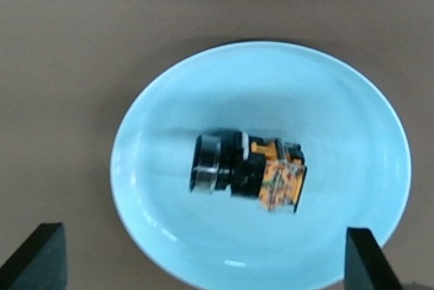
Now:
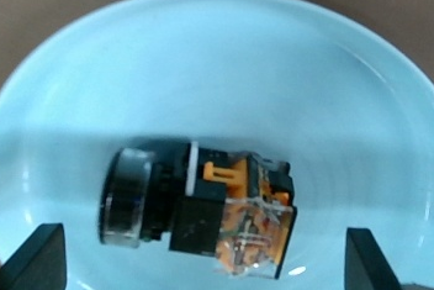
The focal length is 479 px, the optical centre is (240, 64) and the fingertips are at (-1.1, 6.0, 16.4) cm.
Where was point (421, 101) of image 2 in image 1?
[378, 106]
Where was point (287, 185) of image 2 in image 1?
[300, 155]
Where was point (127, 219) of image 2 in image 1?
[208, 177]
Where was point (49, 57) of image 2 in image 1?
[160, 83]
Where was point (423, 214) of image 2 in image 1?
[382, 166]
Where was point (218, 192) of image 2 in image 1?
[261, 158]
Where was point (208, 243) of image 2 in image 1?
[255, 189]
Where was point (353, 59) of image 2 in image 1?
[338, 82]
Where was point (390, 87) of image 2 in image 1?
[360, 97]
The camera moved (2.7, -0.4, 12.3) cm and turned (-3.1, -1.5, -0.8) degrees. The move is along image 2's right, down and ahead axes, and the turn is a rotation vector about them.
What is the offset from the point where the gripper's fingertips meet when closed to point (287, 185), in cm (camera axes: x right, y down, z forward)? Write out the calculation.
Match in image 1: (300, 155)
Lens distortion: small
With the camera's turn undone = (300, 155) rotated by (3.1, 1.5, 0.8) degrees = (311, 130)
Shift in y = 130 - 185 = -55 px
Pixels from centre = 130 - 64 = 66 px
Depth = (focal length · move down - pixels from centre · move ahead) / shift = (479 · (-0.4) - 66 · 12.3) / (-55) = (-191.6 - 811.8) / (-55) = -1003.4 / (-55) = 18.2 cm
Right of the camera = (x - centre x) · depth / focal length = (287 - 240) · 18.2 / 479 = 1.8 cm
Down from the camera = (y - centre y) · depth / focal length = (185 - 64) · 18.2 / 479 = 4.6 cm
Offset = (right, down, depth) - fingertips = (1.8, 4.6, 18.2) - (-1.1, 6.0, 16.4) = (2.9, -1.4, 1.8) cm
Would the fingertips close on that exact spot? no
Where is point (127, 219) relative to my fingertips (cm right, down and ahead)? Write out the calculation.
Match in image 1: (208, 177)
Lens distortion: small
With the camera's turn undone = (208, 177) rotated by (3.1, 1.5, 0.8) degrees = (219, 149)
Shift in x = 219 - 127 = 92 px
Pixels from centre = 219 - 240 = -21 px
Depth = (focal length · move right - pixels from centre · move ahead) / shift = (479 · 2.7 - (-21) · 12.3) / 92 = (1293.3 - (-258.3)) / 92 = 1551.6 / 92 = 16.9 cm
Right of the camera = (x - centre x) · depth / focal length = (127 - 240) · 16.9 / 479 = -4.0 cm
Down from the camera = (y - centre y) · depth / focal length = (219 - 64) · 16.9 / 479 = 5.5 cm
Offset = (right, down, depth) - fingertips = (-4.0, 5.5, 16.9) - (-1.1, 6.0, 16.4) = (-2.9, -0.5, 0.5) cm
Would the fingertips close on that exact spot? maybe
